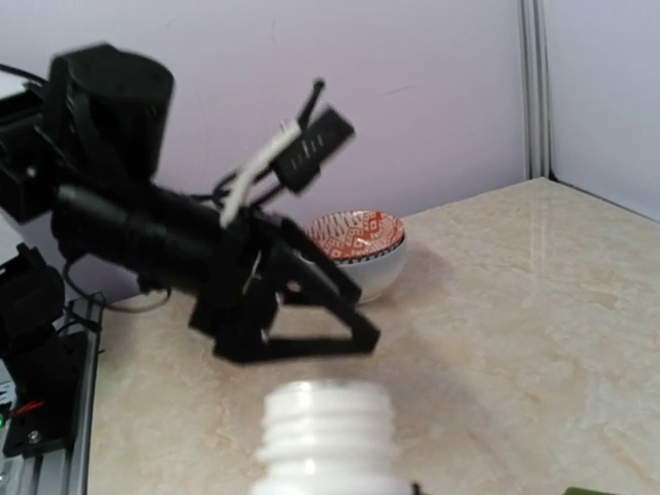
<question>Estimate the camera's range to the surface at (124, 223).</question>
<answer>Around 29.2 cm.</answer>
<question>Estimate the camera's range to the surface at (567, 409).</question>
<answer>Around 37.7 cm.</answer>
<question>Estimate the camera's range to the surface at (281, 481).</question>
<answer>Around 7.6 cm.</answer>
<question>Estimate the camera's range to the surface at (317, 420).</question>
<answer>Around 7.9 cm.</answer>
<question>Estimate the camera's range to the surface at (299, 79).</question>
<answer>Around 70.0 cm.</answer>
